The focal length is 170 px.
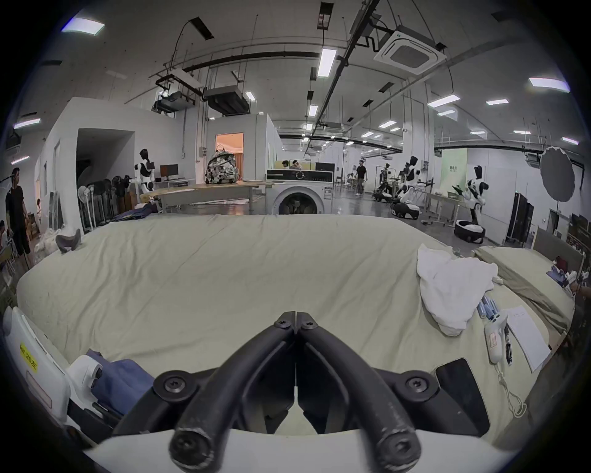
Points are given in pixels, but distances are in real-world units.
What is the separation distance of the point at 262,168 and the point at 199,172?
2327mm

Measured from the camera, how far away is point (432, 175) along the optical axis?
16.164ft

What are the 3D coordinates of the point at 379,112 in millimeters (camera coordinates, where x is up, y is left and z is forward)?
(5844, -3995, 6289)

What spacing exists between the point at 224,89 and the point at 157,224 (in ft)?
17.450

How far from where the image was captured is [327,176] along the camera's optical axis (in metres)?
1.446

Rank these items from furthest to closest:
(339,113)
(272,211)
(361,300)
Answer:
(339,113) → (272,211) → (361,300)

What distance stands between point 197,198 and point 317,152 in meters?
7.486

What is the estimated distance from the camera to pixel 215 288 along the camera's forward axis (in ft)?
1.180

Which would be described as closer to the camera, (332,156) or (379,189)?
(379,189)

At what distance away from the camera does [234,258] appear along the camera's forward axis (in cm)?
49.1

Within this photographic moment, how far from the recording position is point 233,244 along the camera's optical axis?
0.583 metres

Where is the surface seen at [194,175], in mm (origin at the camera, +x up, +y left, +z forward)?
(2150, 3514, 5228)

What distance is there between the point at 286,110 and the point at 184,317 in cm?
925.5

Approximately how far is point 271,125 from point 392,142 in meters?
5.653

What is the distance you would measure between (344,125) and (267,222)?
892.5cm

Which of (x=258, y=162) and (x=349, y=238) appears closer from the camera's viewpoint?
(x=349, y=238)

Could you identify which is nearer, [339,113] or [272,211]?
[272,211]

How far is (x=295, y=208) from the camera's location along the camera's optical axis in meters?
1.607

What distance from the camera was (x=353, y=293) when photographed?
358 mm

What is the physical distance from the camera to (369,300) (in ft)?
1.101

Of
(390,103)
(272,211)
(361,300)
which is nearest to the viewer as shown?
(361,300)

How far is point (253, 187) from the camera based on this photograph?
1419mm

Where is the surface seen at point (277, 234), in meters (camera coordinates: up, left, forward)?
(0.008, 0.069, 0.680)
